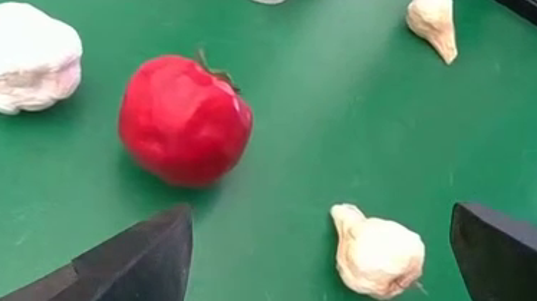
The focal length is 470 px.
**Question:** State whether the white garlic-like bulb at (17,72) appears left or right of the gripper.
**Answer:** left

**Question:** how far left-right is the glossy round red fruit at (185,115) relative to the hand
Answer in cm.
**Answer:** 5 cm to the left

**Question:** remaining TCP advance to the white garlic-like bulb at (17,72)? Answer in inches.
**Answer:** roughly 5 in

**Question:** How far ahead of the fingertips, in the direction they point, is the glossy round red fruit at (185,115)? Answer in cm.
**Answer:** roughly 12 cm

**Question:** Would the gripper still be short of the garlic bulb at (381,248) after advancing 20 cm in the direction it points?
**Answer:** no

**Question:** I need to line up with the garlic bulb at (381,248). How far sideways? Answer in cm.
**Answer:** 4 cm to the right

